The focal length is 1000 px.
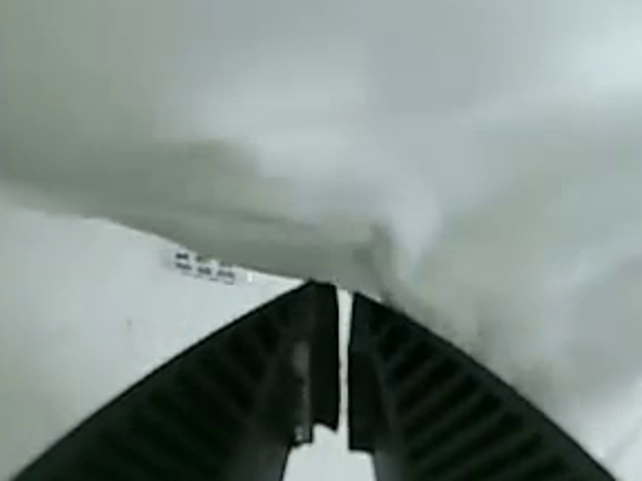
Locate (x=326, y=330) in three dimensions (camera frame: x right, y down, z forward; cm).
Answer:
(0.1, 1.2, 13.6)

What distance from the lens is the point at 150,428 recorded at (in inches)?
4.23

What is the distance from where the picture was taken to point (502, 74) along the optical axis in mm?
136

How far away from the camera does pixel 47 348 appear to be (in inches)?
7.76

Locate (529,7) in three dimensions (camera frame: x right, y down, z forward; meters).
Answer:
(0.027, -0.030, 0.128)

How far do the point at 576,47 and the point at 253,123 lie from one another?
0.159 feet

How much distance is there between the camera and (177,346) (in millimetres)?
189

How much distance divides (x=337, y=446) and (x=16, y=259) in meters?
0.071

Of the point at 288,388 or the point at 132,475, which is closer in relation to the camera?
the point at 132,475

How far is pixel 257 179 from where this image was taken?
0.154 metres

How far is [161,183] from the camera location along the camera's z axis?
0.160 meters

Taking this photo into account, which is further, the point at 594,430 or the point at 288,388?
the point at 594,430

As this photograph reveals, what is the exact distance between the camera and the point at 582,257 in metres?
0.153

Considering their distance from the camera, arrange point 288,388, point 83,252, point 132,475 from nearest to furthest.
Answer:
point 132,475 < point 288,388 < point 83,252

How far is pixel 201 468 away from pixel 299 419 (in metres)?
0.029

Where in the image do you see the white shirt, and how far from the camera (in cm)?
[319,23], 13.6 cm

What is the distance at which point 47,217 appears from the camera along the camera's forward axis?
0.173 m

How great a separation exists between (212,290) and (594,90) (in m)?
0.076
